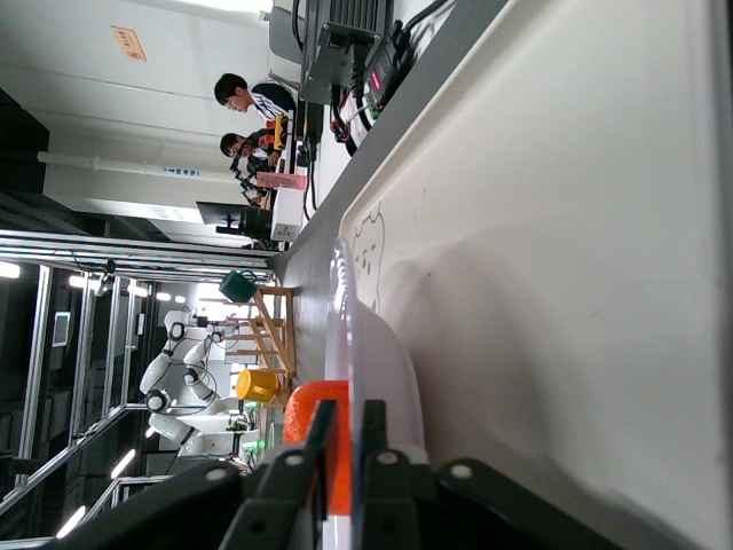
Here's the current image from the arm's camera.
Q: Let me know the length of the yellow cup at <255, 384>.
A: About 88 mm.
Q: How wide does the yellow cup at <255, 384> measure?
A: Roughly 63 mm.
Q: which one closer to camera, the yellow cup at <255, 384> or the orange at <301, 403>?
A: That's the orange.
